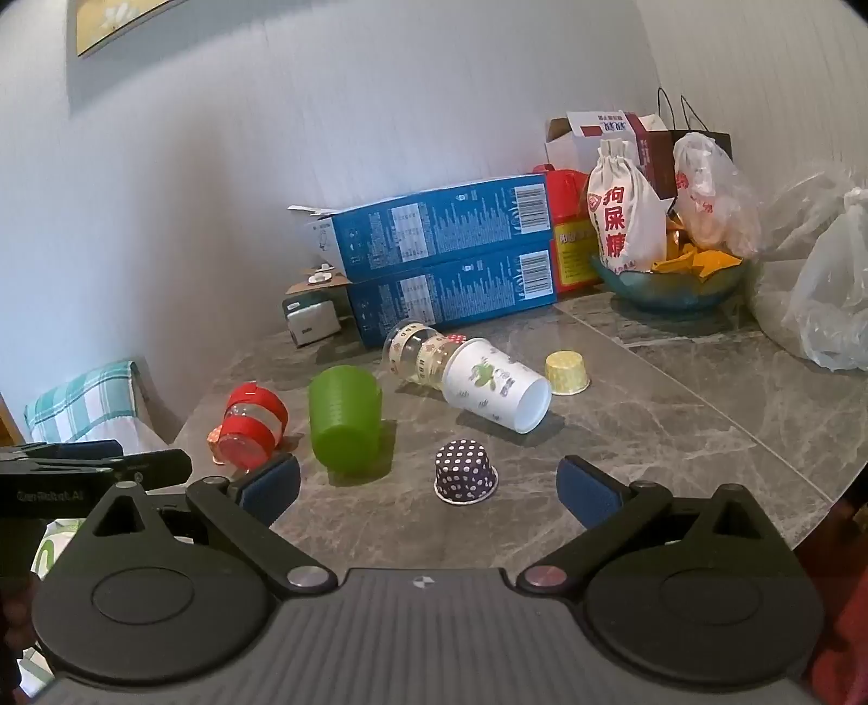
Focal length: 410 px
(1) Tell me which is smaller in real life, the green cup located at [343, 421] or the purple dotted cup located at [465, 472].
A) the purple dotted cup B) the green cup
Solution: A) the purple dotted cup
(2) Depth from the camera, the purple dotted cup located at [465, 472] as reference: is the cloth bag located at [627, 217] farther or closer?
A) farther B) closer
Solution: A) farther
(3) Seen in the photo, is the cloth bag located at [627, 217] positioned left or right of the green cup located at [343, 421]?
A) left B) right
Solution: B) right
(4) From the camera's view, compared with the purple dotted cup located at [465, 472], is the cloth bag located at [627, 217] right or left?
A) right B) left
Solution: A) right
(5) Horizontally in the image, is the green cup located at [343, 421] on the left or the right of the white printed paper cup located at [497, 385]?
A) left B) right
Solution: A) left
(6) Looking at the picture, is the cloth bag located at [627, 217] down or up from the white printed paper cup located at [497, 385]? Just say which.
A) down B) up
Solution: B) up
